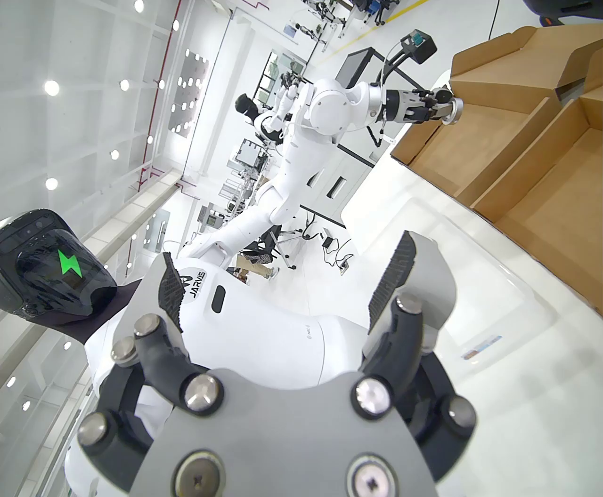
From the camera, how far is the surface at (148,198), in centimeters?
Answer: 486.1 centimeters
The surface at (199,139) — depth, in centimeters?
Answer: 511.9 centimeters
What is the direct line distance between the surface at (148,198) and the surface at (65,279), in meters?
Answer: 5.267 meters
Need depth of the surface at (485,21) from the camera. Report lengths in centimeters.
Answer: 148.5 centimeters
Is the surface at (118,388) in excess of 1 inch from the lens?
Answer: Yes
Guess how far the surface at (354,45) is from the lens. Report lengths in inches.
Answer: 146.5 inches
